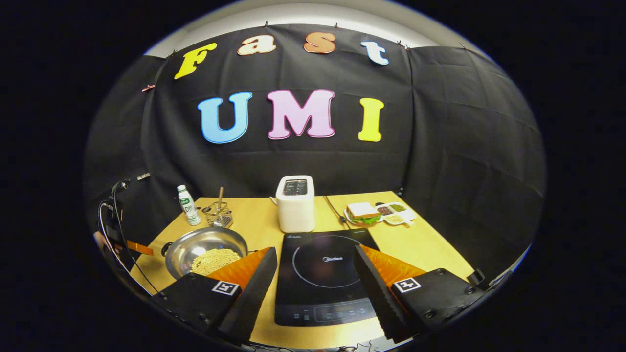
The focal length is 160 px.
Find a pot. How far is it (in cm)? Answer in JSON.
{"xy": [195, 244], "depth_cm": 37.1}
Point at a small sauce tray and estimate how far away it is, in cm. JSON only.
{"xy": [395, 212], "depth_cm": 59.6}
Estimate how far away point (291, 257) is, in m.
0.362
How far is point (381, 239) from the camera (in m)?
0.465
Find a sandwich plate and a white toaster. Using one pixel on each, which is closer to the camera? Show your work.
Sandwich plate: at (364, 212), depth ~ 56.9 cm
White toaster: at (296, 203), depth ~ 48.4 cm
Depths: 48.4 < 56.9
Closer: white toaster
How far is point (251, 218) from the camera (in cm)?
61.9
